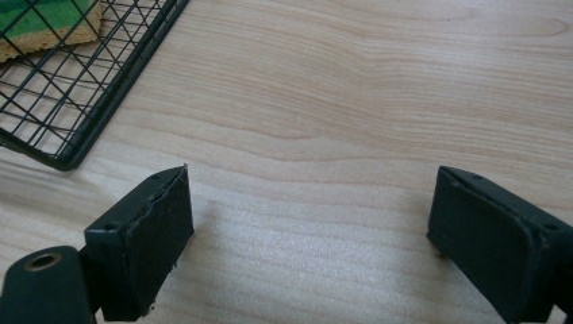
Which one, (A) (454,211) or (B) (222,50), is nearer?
(A) (454,211)

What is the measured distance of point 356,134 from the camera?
118 mm

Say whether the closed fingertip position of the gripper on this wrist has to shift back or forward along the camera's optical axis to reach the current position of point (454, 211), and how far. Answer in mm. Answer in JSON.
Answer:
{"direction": "back", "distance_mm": 37}

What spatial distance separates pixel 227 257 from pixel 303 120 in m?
0.061

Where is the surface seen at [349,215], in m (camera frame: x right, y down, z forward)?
(0.022, 0.019, 0.103)

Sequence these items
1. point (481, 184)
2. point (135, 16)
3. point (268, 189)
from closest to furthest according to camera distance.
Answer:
point (481, 184), point (268, 189), point (135, 16)

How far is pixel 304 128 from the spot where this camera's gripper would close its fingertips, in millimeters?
21

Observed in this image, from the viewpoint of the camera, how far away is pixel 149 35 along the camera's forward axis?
0.143 metres

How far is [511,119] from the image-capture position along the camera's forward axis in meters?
0.119

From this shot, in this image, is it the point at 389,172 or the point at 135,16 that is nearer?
the point at 389,172

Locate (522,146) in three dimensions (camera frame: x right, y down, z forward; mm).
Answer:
(92, -6, 113)

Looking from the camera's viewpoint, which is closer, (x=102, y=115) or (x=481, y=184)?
(x=481, y=184)

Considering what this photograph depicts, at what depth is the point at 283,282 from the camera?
0.094m

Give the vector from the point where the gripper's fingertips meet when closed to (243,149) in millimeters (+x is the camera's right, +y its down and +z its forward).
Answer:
(-26, -12, 5)

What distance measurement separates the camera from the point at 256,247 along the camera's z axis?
3.92 inches

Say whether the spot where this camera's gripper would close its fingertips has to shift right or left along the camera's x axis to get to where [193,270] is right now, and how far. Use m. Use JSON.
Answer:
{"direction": "left", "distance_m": 0.039}

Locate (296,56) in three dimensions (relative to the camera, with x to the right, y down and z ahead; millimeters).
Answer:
(5, -50, 139)

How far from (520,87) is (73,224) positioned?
0.188 m

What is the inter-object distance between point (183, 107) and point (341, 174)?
0.073 metres

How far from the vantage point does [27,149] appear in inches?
3.76

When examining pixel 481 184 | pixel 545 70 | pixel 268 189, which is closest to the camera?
pixel 481 184

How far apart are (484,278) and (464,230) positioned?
0.011 m

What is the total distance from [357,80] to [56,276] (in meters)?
0.121

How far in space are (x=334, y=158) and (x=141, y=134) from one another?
0.080m

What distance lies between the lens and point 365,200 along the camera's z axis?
0.106 m

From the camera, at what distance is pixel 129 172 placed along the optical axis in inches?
4.49

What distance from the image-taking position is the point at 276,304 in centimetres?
9.1
